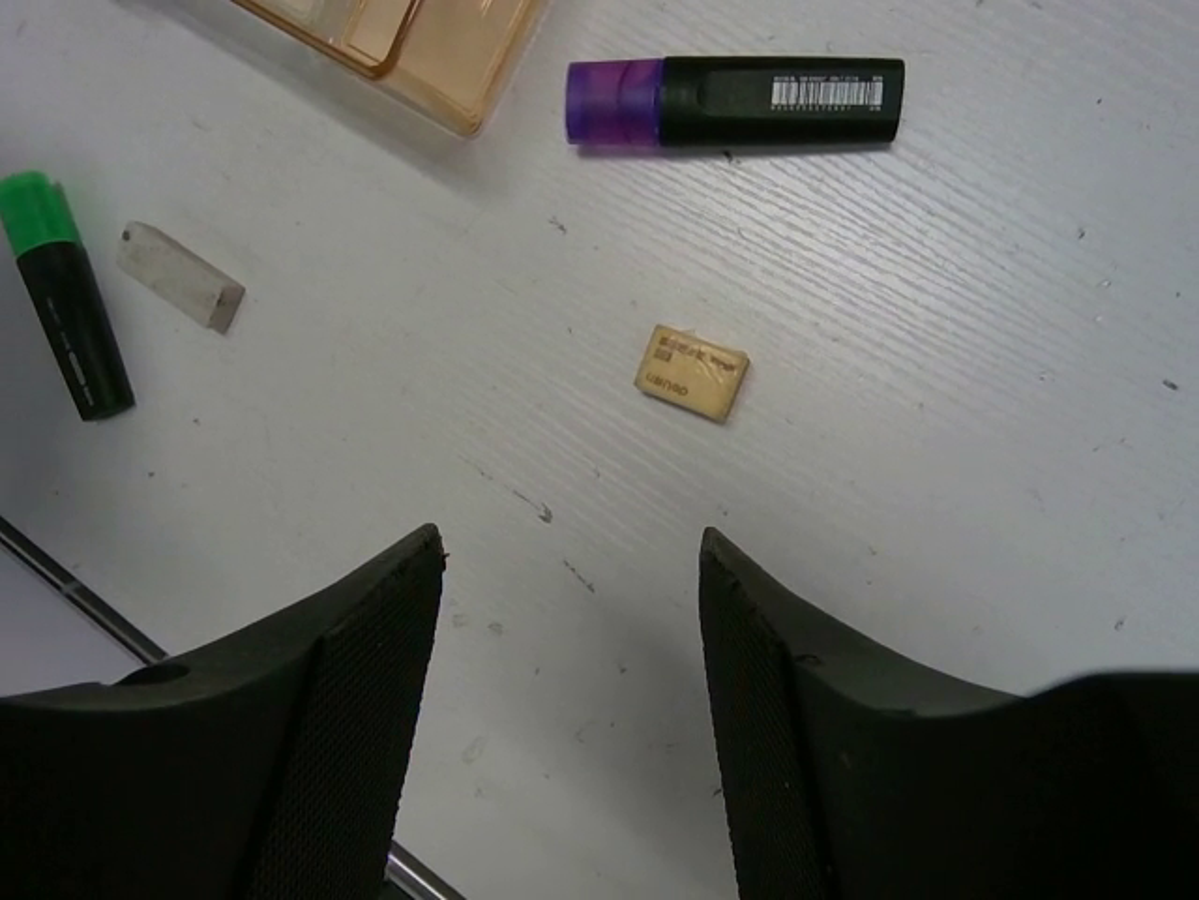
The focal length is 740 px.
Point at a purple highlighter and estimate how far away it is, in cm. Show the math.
Position in the image: (677, 102)
Opposite edges: (566, 101), (902, 101)
Size in pixels = 902 - 566 = 336 px
True size ~ 10.5 cm
Depth = focal length * true size / size in pixels = 740 * 10.5 / 336 = 23.1 cm
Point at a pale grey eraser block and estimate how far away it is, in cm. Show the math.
Position in the image: (152, 257)
Opposite edges: (122, 239), (235, 314)
Size in pixels = sqrt((235 - 122)**2 + (314 - 239)**2) = 136 px
True size ~ 5.7 cm
Depth = focal length * true size / size in pixels = 740 * 5.7 / 136 = 31.0 cm
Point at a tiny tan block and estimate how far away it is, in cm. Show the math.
Position in the image: (694, 374)
Opposite edges: (647, 354), (737, 390)
Size in pixels = sqrt((737 - 647)**2 + (390 - 354)**2) = 97 px
True size ~ 3.2 cm
Depth = focal length * true size / size in pixels = 740 * 3.2 / 97 = 24.4 cm
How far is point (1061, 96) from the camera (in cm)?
21.5
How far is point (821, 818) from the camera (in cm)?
6.6
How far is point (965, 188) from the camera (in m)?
0.224
